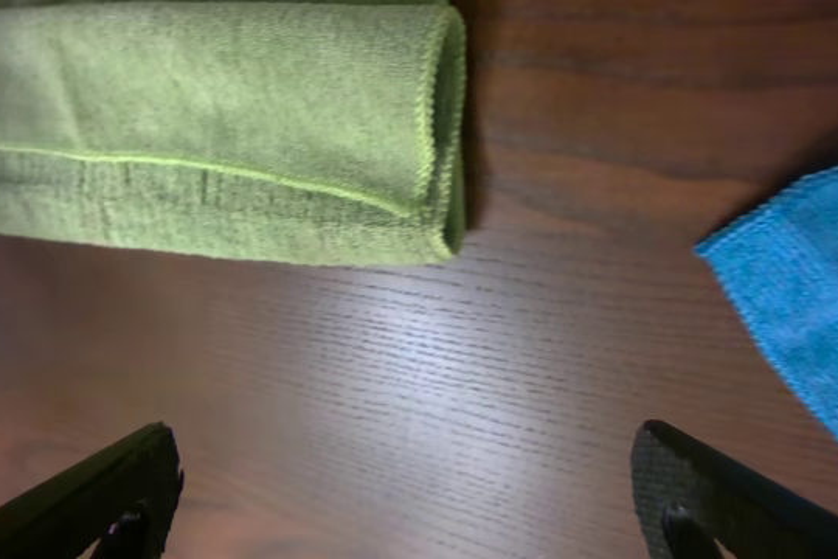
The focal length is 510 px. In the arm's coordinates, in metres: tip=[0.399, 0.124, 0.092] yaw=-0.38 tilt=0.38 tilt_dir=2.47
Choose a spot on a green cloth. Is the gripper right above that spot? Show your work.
Green cloth: at (227, 131)
Going straight down, the gripper lands at: (499, 290)
Offset right in the image ≈ -0.106 m
Offset up in the image ≈ 0.055 m
Image right, in the arm's axes = (cos(yaw), sin(yaw)) = (cos(-0.38), sin(-0.38)) = (0.929, -0.371)
Image up, in the arm's axes = (-sin(yaw), cos(yaw)) = (0.371, 0.929)
Move = offset right × image right + offset up × image up = -0.106 × (0.929, -0.371) + 0.055 × (0.371, 0.929) = (-0.078, 0.090) m
Target = tip + move = (0.399, 0.124) + (-0.078, 0.090) = (0.321, 0.214) m
Distance to move = √((-0.078)² + 0.090²) = 0.119 m
Lined up (within 0.02 m)? 0.119 ≥ 0.02, so no
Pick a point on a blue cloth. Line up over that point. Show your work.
Blue cloth: at (803, 258)
Going straight down, the gripper lands at: (499, 290)
Offset right in the image ≈ 0.085 m
Offset up in the image ≈ 0.024 m
Image right, in the arm's axes = (cos(yaw), sin(yaw)) = (cos(-0.38), sin(-0.38)) = (0.929, -0.371)
Image up, in the arm's axes = (-sin(yaw), cos(yaw)) = (0.371, 0.929)
Move = offset right × image right + offset up × image up = 0.085 × (0.929, -0.371) + 0.024 × (0.371, 0.929) = (0.088, -0.009) m
Target = tip + move = (0.399, 0.124) + (0.088, -0.009) = (0.487, 0.115) m
Distance to move = √(0.088² + (-0.009)²) = 0.088 m
Lined up to begin with (within 0.02 m)? 0.088 ≥ 0.02, so no
